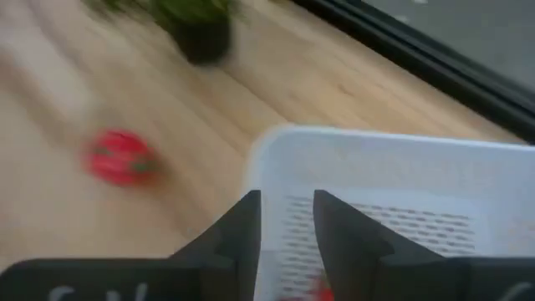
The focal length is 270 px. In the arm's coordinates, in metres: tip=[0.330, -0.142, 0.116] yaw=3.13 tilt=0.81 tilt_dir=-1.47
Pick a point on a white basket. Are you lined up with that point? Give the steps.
White basket: pixel (445, 188)
Spot straight below the gripper: (296, 240)
Error right in the image ≈ 0.127 m
Error up in the image ≈ 0.039 m
Image right, in the arm's axes = (cos(yaw), sin(yaw)) = (cos(3.13), sin(3.13)) = (-1.000, 0.012)
Image up, in the arm's axes = (-sin(yaw), cos(yaw)) = (-0.012, -1.000)
Move = error right × image right + error up × image up = 0.127 × (-1.000, 0.012) + 0.039 × (-0.012, -1.000) = (-0.127, -0.037) m
New position = tip + move = (0.330, -0.142) + (-0.127, -0.037) = (0.203, -0.179) m
Length of the move = √((-0.127)² + (-0.037)²) = 0.132 m
Lined up (within 0.02 m)? 0.132 ≥ 0.02, so no
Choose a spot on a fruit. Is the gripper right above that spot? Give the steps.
Fruit: pixel (121, 158)
Spot straight below the gripper: (296, 240)
Error right in the image ≈ -0.139 m
Error up in the image ≈ 0.060 m
Image right, in the arm's axes = (cos(yaw), sin(yaw)) = (cos(3.13), sin(3.13)) = (-1.000, 0.012)
Image up, in the arm's axes = (-sin(yaw), cos(yaw)) = (-0.012, -1.000)
Move = error right × image right + error up × image up = -0.139 × (-1.000, 0.012) + 0.060 × (-0.012, -1.000) = (0.138, -0.062) m
New position = tip + move = (0.330, -0.142) + (0.138, -0.062) = (0.468, -0.204) m
Length of the move = √(0.138² + (-0.062)²) = 0.151 m
Lined up (within 0.02 m)? 0.151 ≥ 0.02, so no
